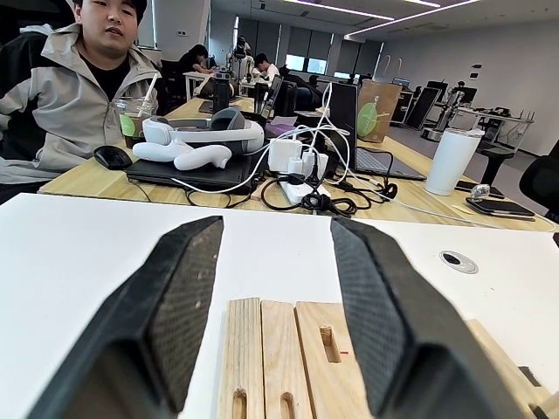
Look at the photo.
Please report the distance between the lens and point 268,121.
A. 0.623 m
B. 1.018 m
B
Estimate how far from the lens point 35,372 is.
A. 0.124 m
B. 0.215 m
B
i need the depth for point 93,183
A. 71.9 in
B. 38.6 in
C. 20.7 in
C
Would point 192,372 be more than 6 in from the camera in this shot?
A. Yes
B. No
B
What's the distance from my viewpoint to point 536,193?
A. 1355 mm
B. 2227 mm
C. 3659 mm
A
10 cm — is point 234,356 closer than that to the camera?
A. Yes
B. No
B
